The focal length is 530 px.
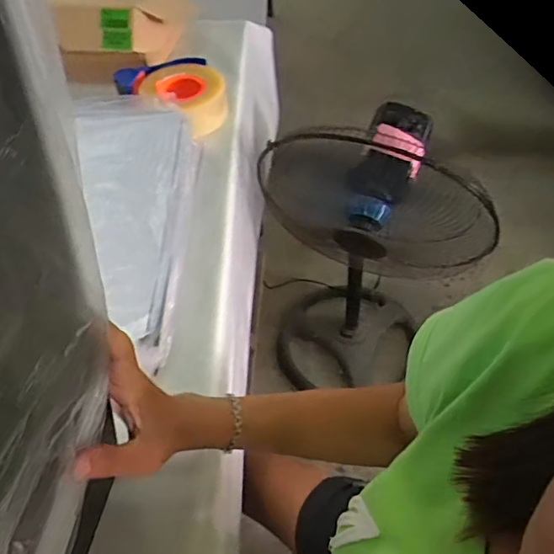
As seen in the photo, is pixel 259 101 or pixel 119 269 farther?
pixel 259 101

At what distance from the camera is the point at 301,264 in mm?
1701

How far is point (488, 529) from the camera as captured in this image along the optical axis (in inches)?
9.05

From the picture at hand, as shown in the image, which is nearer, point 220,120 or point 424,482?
point 424,482

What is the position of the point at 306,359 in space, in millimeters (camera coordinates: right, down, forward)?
(87, 250, 1597)

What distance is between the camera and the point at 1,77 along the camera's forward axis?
0.153 metres

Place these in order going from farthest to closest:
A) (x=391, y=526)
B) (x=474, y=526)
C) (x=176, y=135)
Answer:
(x=176, y=135), (x=391, y=526), (x=474, y=526)

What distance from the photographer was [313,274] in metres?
1.755

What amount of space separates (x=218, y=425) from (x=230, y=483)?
224mm

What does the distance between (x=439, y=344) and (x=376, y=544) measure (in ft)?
0.423

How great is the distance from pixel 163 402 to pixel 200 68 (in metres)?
0.643

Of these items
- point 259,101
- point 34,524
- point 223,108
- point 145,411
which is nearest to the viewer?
point 34,524

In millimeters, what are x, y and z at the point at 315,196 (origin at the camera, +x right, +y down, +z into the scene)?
(68, -143, 941)

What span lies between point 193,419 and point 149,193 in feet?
1.223

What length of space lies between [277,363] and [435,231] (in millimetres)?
719

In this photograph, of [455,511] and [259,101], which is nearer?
[455,511]

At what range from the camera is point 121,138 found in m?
0.741

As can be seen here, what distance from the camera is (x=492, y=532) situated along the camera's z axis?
228 mm

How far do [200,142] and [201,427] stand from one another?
528 mm

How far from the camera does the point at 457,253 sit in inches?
43.40

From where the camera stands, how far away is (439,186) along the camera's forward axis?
3.042 ft

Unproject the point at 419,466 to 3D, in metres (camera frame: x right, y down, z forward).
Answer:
(0.079, 0.105, 0.294)

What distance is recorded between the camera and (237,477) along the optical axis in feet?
2.013
